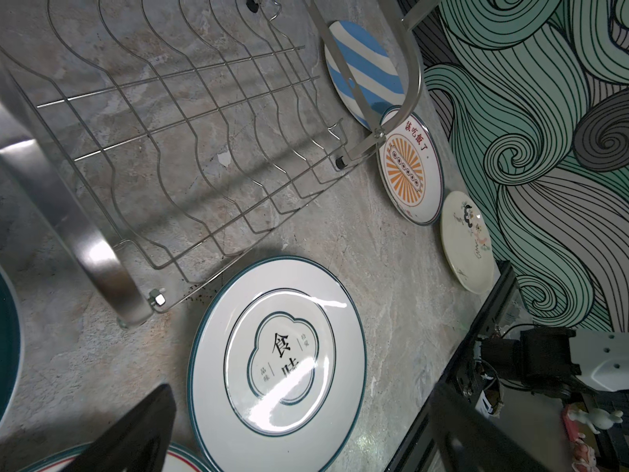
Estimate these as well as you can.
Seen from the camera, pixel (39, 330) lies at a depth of 174 mm.
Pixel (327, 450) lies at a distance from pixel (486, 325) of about 413 mm.
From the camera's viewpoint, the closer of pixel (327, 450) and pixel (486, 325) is pixel (327, 450).
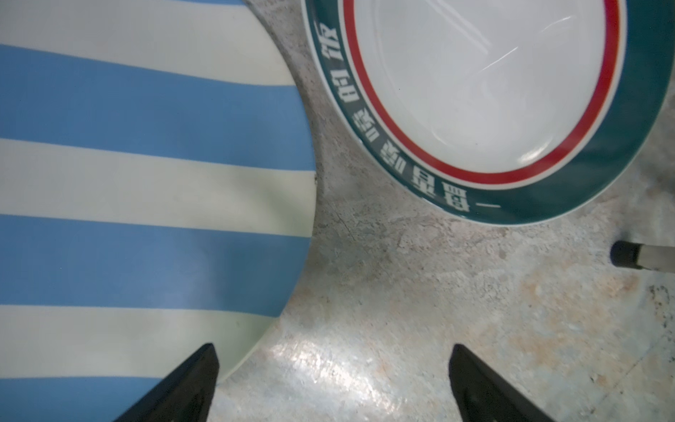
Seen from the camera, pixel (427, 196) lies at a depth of 108 mm.
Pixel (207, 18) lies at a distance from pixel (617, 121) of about 214 mm.
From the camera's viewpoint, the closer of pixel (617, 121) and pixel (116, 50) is pixel (116, 50).
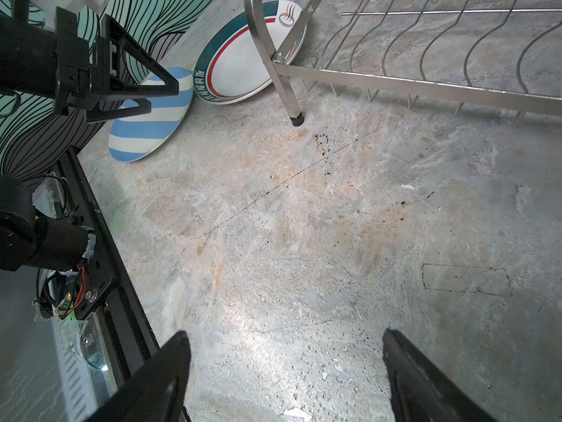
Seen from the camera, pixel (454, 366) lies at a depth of 163 mm.
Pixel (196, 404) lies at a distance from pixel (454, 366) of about 219 mm.
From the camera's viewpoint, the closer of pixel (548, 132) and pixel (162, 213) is pixel (548, 132).
